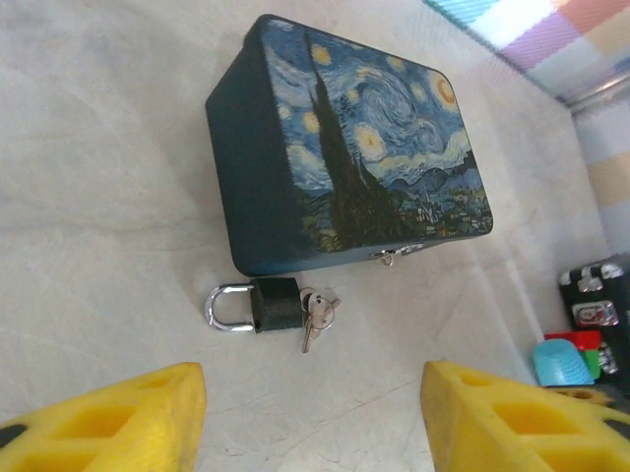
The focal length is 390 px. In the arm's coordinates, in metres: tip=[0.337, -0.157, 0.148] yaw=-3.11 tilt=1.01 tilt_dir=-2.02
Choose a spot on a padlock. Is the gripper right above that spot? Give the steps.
Padlock: pixel (264, 306)
Spot straight below the gripper: (154, 391)
Gap right in the image ≈ 0.050 m
Gap up in the image ≈ 0.046 m
Image right, in the arm's axes = (cos(yaw), sin(yaw)) = (cos(-3.11), sin(-3.11)) = (-1.000, -0.032)
Image up, in the arm's axes = (-sin(yaw), cos(yaw)) = (0.032, -1.000)
Move = gap right × image right + gap up × image up = 0.050 × (-1.000, -0.032) + 0.046 × (0.032, -1.000) = (-0.049, -0.048) m
Goal = tip + move = (0.337, -0.157) + (-0.049, -0.048) = (0.288, -0.205) m
Length of the move = √((-0.049)² + (-0.048)²) = 0.069 m
Lined up (within 0.02 m)? 0.069 ≥ 0.02, so no
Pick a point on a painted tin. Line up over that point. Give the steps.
Painted tin: pixel (364, 167)
Spot straight below the gripper: (154, 391)
Gap right in the image ≈ 0.072 m
Gap up in the image ≈ 0.113 m
Image right, in the arm's axes = (cos(yaw), sin(yaw)) = (cos(-3.11), sin(-3.11)) = (-1.000, -0.032)
Image up, in the arm's axes = (-sin(yaw), cos(yaw)) = (0.032, -1.000)
Move = gap right × image right + gap up × image up = 0.072 × (-1.000, -0.032) + 0.113 × (0.032, -1.000) = (-0.068, -0.115) m
Goal = tip + move = (0.337, -0.157) + (-0.068, -0.115) = (0.269, -0.272) m
Length of the move = √((-0.068)² + (-0.115)²) = 0.134 m
Lined up already (within 0.02 m)? 0.134 ≥ 0.02, so no
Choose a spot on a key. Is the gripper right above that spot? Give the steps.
Key: pixel (317, 317)
Spot straight below the gripper: (154, 391)
Gap right in the image ≈ 0.095 m
Gap up in the image ≈ 0.046 m
Image right, in the arm's axes = (cos(yaw), sin(yaw)) = (cos(-3.11), sin(-3.11)) = (-1.000, -0.032)
Image up, in the arm's axes = (-sin(yaw), cos(yaw)) = (0.032, -1.000)
Move = gap right × image right + gap up × image up = 0.095 × (-1.000, -0.032) + 0.046 × (0.032, -1.000) = (-0.094, -0.049) m
Goal = tip + move = (0.337, -0.157) + (-0.094, -0.049) = (0.243, -0.206) m
Length of the move = √((-0.094)² + (-0.049)²) = 0.106 m
Lined up (within 0.02 m)? 0.106 ≥ 0.02, so no
